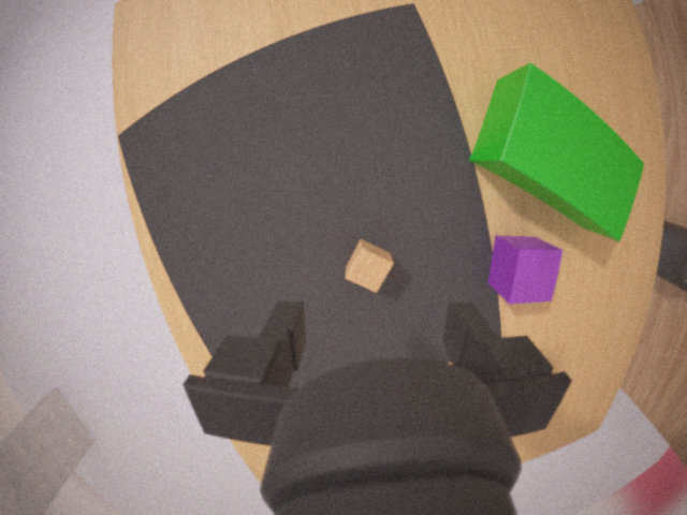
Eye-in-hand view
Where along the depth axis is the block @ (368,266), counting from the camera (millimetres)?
201 mm.
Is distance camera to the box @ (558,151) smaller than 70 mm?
No.
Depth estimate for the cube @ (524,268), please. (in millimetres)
179 mm.
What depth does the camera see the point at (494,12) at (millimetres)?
156 mm.
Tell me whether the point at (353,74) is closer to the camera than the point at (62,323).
Yes.
